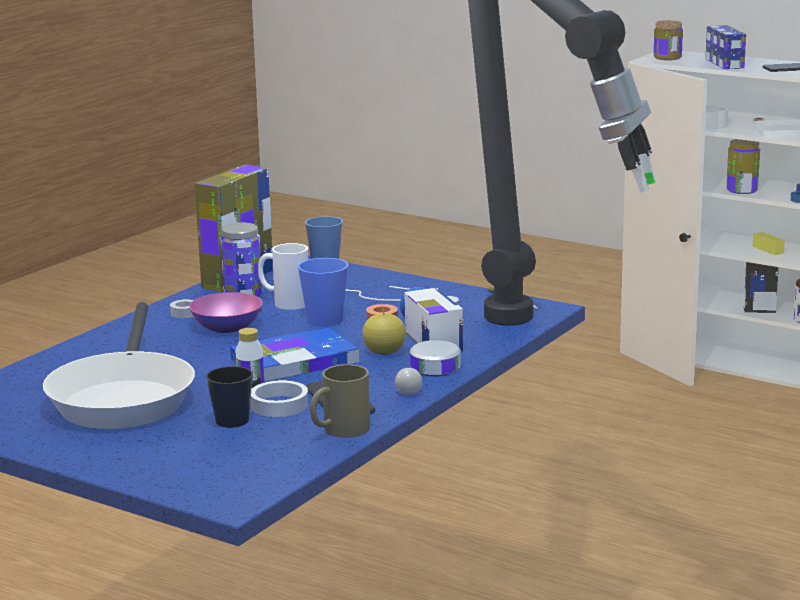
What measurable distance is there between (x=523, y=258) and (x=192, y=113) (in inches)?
143.55

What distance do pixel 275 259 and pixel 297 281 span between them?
5.8cm

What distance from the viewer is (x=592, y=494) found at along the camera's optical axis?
12.862ft

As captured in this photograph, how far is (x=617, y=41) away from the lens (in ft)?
8.384

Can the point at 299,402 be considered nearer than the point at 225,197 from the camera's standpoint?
Yes

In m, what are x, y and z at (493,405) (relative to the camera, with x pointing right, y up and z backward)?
(0.264, -0.298, -4.462)

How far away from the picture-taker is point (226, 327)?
2.814 meters

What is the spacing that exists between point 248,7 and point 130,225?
1.061 meters

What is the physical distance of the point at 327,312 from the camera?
2.852m

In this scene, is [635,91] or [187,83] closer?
[635,91]

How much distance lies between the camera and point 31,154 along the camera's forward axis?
558.8 centimetres

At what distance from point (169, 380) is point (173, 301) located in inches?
17.10

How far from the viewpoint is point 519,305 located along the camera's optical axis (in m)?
2.847

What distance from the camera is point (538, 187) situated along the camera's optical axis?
233.49 inches

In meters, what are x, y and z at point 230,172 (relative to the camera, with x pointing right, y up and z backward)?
(-0.331, 0.249, -3.084)

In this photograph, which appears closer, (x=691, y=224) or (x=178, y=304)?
(x=178, y=304)

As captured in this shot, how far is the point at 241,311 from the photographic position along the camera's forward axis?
9.532 feet

